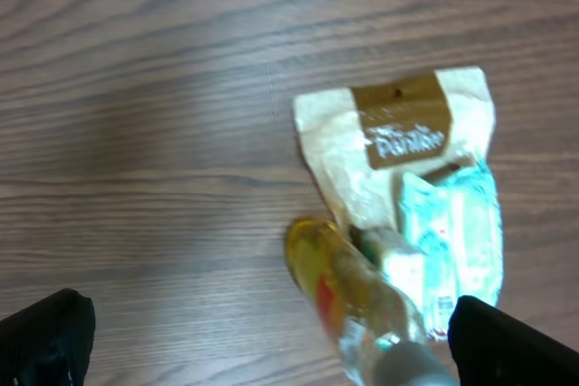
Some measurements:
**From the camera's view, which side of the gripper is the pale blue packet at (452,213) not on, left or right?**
left

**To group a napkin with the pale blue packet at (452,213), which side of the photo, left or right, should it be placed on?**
right

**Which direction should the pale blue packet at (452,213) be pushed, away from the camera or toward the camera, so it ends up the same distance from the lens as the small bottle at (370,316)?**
toward the camera

